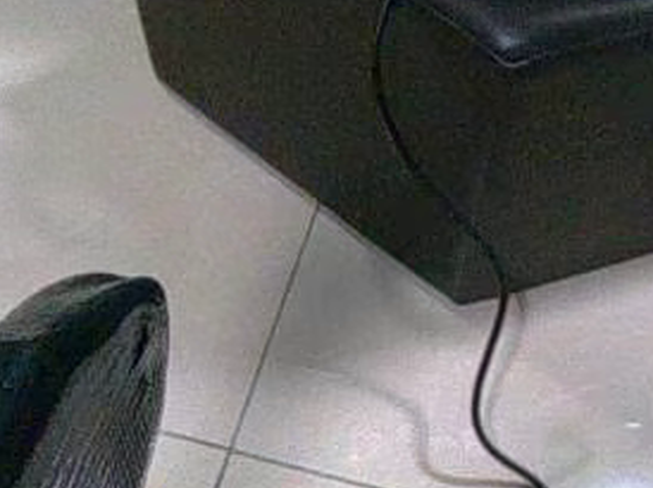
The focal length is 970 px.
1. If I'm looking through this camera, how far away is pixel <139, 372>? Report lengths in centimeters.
9.7
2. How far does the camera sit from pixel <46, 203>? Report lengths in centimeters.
88.3
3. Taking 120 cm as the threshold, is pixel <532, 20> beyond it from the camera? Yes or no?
No
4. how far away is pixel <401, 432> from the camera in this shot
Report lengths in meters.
0.764
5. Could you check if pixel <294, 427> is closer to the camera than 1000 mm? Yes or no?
Yes
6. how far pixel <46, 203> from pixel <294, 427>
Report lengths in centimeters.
30.6
